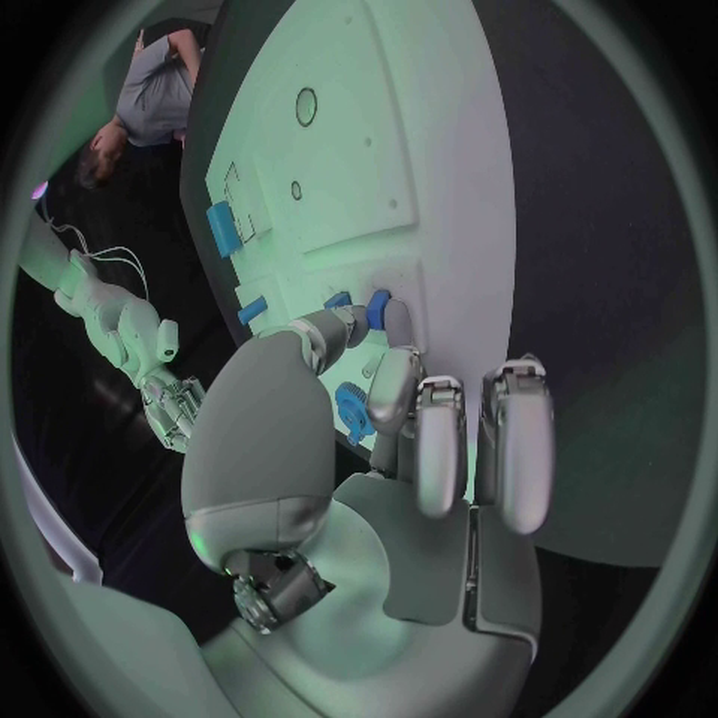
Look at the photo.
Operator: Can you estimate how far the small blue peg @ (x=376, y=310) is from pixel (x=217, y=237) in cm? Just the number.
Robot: 24.7
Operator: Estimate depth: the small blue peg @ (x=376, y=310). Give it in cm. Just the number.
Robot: 12.3
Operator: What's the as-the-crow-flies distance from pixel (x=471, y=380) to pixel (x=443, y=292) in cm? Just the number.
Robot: 5.4
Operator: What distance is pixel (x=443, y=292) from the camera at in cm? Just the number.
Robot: 11.2
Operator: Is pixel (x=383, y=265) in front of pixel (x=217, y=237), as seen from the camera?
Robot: yes
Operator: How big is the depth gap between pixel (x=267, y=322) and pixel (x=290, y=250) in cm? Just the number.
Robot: 9.4
